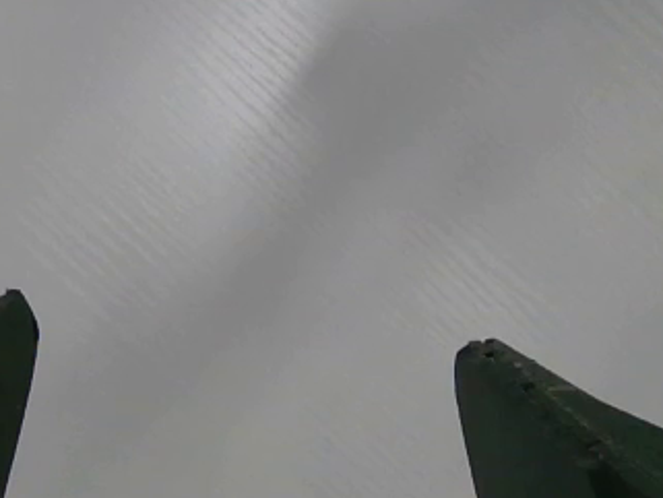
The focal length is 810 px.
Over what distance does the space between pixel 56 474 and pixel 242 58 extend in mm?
183

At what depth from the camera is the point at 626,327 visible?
0.841ft

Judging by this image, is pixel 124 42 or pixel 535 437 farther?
pixel 124 42

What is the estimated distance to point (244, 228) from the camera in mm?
264

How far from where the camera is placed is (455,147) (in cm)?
24.4

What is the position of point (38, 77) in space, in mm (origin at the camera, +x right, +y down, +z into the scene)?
(-95, -56, 257)

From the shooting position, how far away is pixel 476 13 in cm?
23.0

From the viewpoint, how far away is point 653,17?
0.224 m

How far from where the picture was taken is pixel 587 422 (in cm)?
10.2

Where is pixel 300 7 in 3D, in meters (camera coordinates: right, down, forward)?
(-0.009, -0.071, 0.237)

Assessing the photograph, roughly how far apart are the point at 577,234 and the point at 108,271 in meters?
0.155

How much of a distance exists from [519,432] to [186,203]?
0.173m

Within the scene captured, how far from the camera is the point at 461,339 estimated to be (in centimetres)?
26.6

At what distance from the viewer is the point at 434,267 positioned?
0.259 meters

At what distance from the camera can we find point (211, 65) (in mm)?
247

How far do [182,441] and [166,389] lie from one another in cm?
2.2

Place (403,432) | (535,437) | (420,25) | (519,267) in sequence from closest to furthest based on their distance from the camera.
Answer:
(535,437) < (420,25) < (519,267) < (403,432)

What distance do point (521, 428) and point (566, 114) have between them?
0.145 metres

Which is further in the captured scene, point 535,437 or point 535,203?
point 535,203

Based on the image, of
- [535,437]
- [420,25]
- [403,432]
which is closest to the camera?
[535,437]

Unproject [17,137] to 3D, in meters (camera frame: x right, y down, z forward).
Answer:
(-0.106, -0.038, 0.265)

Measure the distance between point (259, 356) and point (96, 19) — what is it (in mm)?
123

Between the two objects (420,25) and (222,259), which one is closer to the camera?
(420,25)
